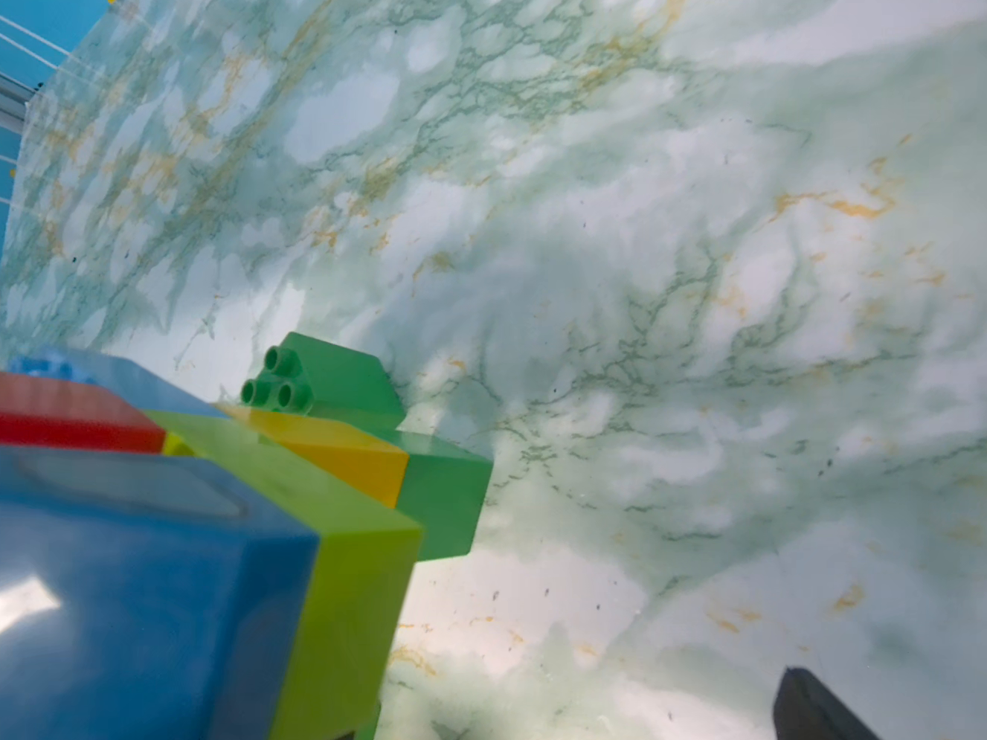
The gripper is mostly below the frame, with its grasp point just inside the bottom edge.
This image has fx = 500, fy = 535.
From the hand camera's perspective, the small green brick seen at (x=323, y=380) is offset from the gripper centerline by 0.022 meters up.
In this image, the small green brick seen at (x=323, y=380) sits on the gripper's left.
Ignoring sideways offset, the small green brick seen at (x=323, y=380) is ahead of the fingertips along the tool axis by 0.094 meters.
